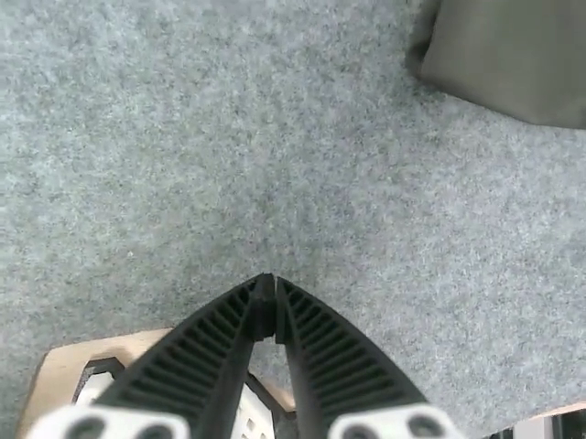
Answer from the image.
the point at (459,125) observed depth: 21.1 cm
depth reading for the point at (209,77): 19.5 cm
nearest pick (the point at (81,380), the point at (229,353)): the point at (229,353)
distance the point at (81,380) to the point at (545,254): 25.2 cm
the point at (116,307) range from camera: 20.6 cm
closer to viewer the point at (545,254) vs the point at (147,106): the point at (147,106)
